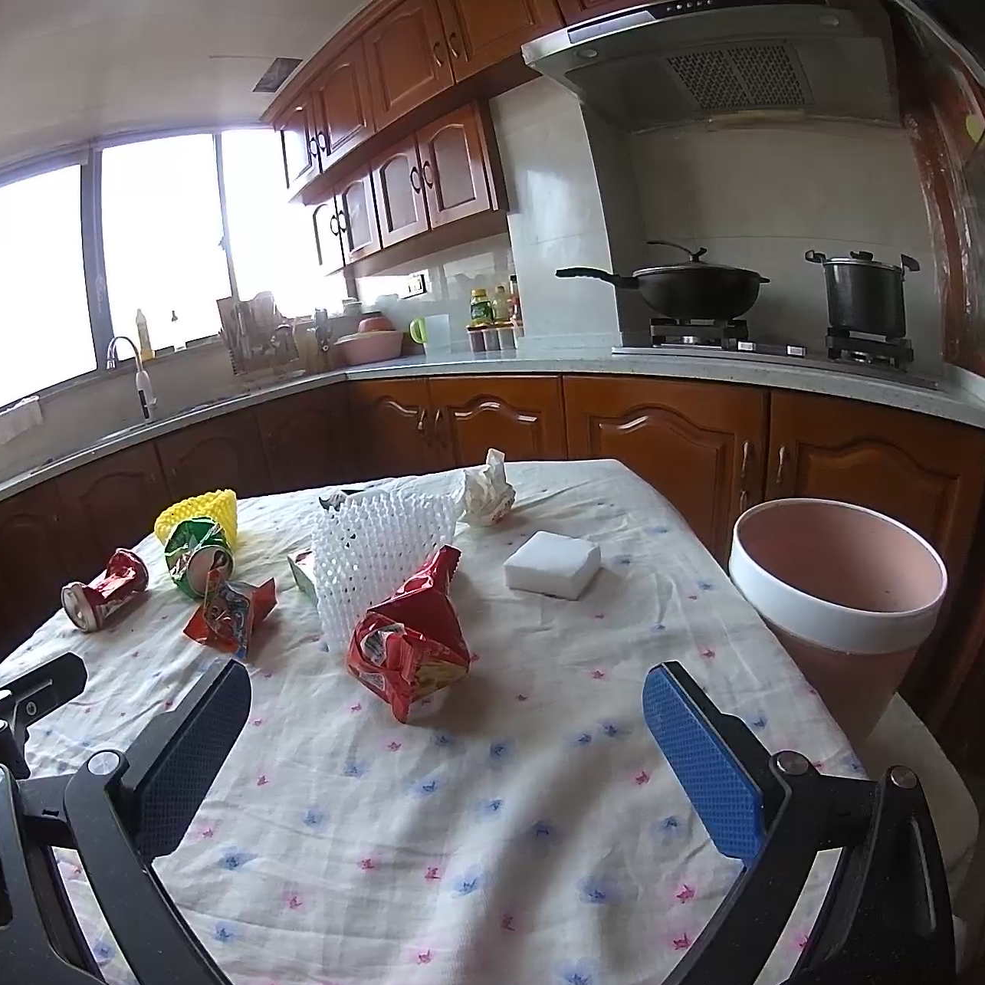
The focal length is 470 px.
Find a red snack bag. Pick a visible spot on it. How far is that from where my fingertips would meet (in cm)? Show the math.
Where the fingertips would meet: at (447, 657), depth: about 12.9 cm
Red snack bag: at (405, 648), depth: about 21.0 cm
Forward = object depth - fingertip depth = 21.0 - 12.9 = 8.1 cm
Right of the fingertips: about -1.8 cm
Down from the fingertips: about 1.9 cm
Distance = sqrt(forward^2 + right^2 + down^2) = sqrt(8.1^2 + (-1.8)^2 + 1.9^2) = 8.5 cm
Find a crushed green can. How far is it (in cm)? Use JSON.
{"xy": [193, 562], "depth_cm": 38.4}
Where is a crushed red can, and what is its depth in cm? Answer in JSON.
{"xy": [87, 603], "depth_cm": 34.7}
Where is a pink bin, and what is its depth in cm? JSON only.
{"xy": [848, 586], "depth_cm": 33.5}
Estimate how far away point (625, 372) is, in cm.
83.4
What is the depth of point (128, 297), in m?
1.53
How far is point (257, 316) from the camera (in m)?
1.66
